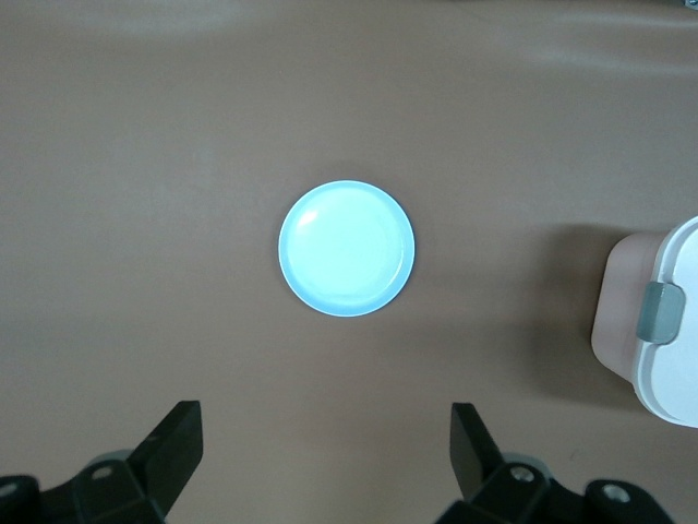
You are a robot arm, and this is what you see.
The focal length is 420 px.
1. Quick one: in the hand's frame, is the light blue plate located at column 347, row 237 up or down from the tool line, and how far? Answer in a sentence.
In the end effector frame, the vertical misalignment between the approach axis and the light blue plate located at column 347, row 237 is 0.065 m up.
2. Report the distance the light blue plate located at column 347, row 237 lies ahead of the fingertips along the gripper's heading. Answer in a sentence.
Counting only the direction the gripper points, the light blue plate located at column 347, row 237 is ahead of the jaw tips by 0.433 m.
